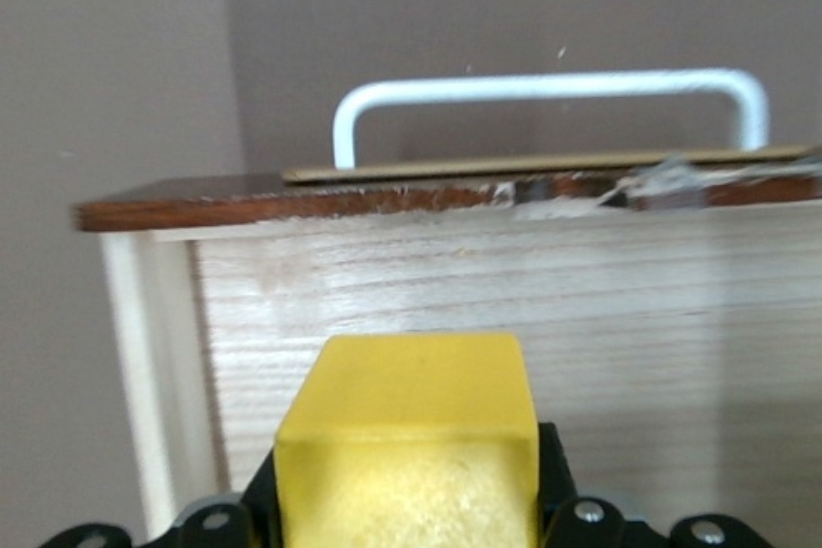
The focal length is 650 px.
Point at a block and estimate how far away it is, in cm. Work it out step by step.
Position in the image: (403, 475)
Opposite edges: (277, 478), (538, 473)
Size in the image = sqrt((538 - 277)^2 + (478 - 473)^2) = 261 px
Real size ≈ 4.9 cm
Distance from the camera = focal length * real size / size in the image = 650 * 4.9 / 261 = 12.2 cm
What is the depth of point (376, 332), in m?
0.281
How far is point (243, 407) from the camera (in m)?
0.283
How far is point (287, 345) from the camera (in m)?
0.278
